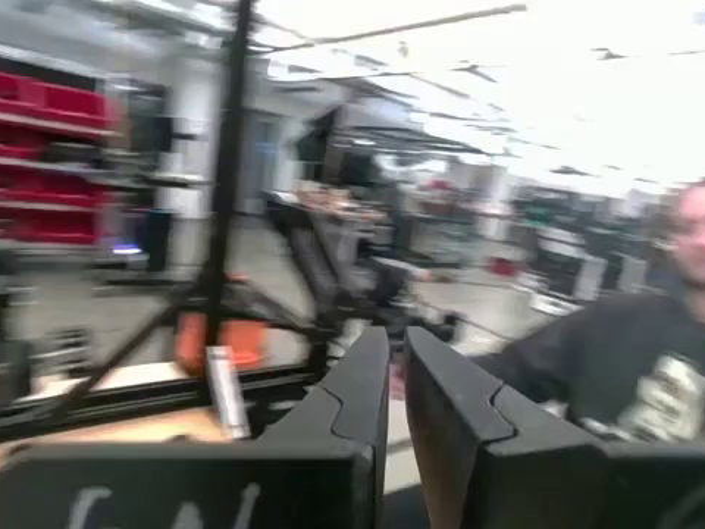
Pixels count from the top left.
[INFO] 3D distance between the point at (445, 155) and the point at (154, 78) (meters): 2.94
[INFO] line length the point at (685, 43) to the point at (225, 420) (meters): 4.89
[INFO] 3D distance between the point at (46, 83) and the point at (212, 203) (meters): 3.89
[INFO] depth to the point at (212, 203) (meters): 0.74
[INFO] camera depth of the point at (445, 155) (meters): 5.16
